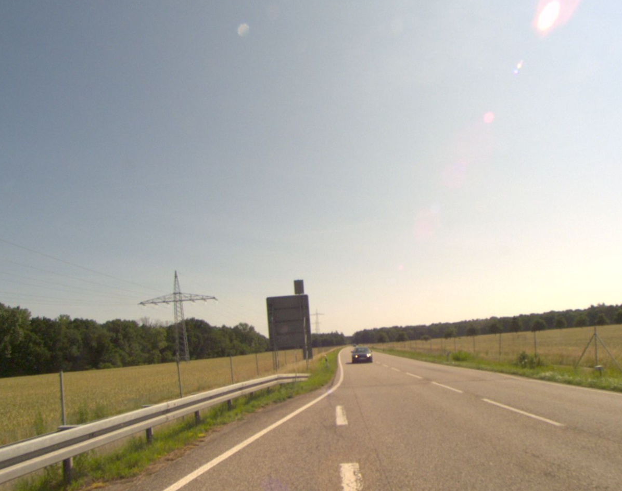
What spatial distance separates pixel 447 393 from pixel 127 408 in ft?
49.8

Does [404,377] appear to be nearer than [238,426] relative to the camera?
No

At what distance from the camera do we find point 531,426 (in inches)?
362

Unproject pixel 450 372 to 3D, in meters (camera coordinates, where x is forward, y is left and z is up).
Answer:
(28.29, -8.84, -7.78)

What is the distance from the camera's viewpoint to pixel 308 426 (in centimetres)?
941

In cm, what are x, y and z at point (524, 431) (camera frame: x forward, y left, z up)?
(866, -432, -366)

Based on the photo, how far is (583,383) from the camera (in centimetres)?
1668

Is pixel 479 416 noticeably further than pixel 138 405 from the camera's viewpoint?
No

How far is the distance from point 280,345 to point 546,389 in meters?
17.0

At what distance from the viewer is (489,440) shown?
8.13 meters

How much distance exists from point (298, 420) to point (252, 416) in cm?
132

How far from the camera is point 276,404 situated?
43.0 feet

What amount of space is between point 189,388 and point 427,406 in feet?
67.9

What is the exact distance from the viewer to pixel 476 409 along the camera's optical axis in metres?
12.0

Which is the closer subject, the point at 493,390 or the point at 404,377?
the point at 493,390

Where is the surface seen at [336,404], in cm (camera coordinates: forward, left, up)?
(1273, -73, -441)

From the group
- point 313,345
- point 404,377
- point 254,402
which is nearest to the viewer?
point 254,402

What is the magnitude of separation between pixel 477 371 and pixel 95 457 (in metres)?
23.4

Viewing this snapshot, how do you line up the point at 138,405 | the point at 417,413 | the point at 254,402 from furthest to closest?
the point at 138,405 → the point at 254,402 → the point at 417,413

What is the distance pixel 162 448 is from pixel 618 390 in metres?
12.8

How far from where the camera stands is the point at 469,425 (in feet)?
32.1

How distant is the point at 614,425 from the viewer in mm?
8737

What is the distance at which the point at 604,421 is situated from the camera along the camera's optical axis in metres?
9.27
